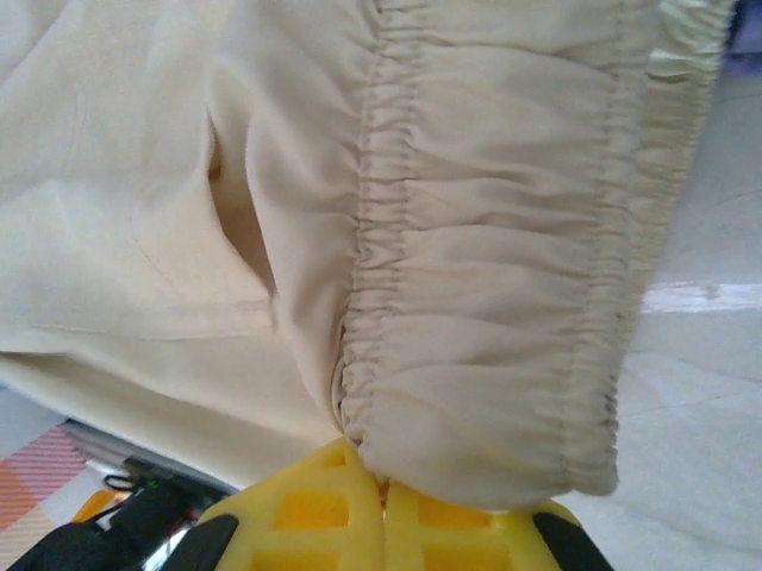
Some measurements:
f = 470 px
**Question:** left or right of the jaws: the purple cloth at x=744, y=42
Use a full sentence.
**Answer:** Aligning the TCP with the purple cloth at x=744, y=42 requires a shift to the right.

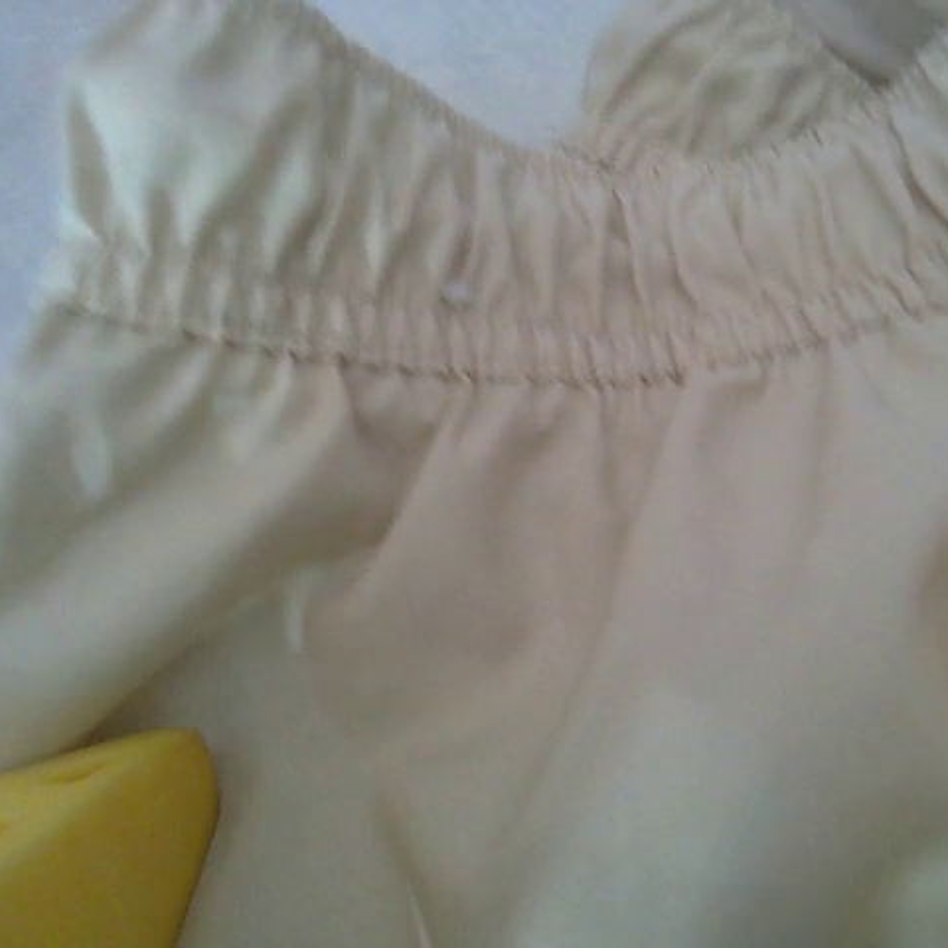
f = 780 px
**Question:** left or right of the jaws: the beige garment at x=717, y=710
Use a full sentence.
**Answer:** Aligning the TCP with the beige garment at x=717, y=710 requires a shift to the right.

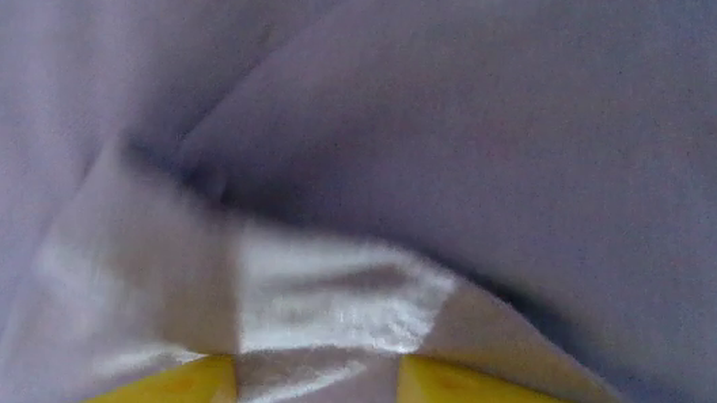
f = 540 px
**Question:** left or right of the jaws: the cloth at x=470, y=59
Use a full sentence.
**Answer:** Aligning the TCP with the cloth at x=470, y=59 requires a shift to the right.

